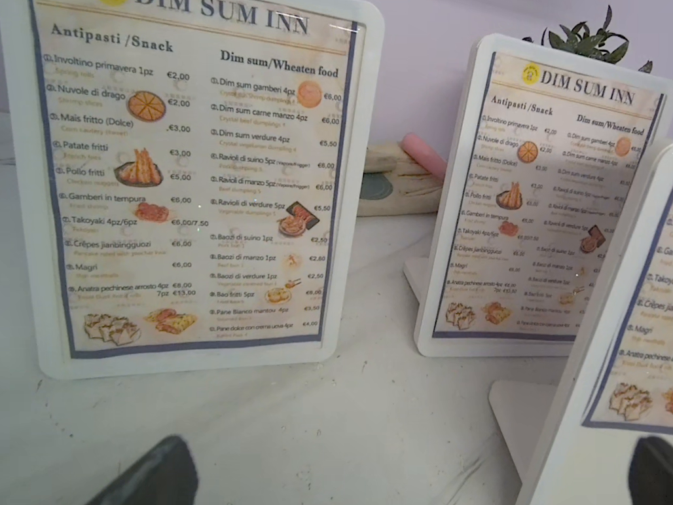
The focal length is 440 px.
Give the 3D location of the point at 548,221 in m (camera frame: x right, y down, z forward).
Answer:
(0.159, -0.022, 0.306)

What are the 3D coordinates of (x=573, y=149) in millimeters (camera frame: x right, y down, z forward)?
(170, -69, 286)

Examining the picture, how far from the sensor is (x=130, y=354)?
0.293 metres

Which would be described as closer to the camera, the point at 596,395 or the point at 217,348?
the point at 596,395

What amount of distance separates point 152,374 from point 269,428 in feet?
0.259

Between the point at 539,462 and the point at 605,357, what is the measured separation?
0.217 ft

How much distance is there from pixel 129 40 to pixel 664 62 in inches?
27.99

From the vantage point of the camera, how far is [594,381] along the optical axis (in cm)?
19.8

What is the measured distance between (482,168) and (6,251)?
0.340 meters

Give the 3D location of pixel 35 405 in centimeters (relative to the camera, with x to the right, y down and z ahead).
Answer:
(-15.8, 7.6, 28.3)

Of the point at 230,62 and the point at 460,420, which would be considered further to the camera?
the point at 460,420

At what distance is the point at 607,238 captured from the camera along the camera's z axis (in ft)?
1.039

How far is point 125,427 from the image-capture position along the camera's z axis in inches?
10.95

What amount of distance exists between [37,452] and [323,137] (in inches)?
8.23

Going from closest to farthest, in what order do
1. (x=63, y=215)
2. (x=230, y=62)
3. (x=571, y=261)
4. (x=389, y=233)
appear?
(x=230, y=62), (x=63, y=215), (x=571, y=261), (x=389, y=233)

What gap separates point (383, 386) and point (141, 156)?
0.201 meters

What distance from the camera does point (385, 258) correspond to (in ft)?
1.379

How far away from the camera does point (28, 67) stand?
0.218m

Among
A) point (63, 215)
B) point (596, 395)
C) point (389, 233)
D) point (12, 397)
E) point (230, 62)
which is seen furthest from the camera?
point (389, 233)

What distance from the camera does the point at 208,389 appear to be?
11.82 inches

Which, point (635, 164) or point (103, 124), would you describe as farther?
point (635, 164)

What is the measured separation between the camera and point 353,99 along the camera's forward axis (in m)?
0.245

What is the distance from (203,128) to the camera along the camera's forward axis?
0.241m
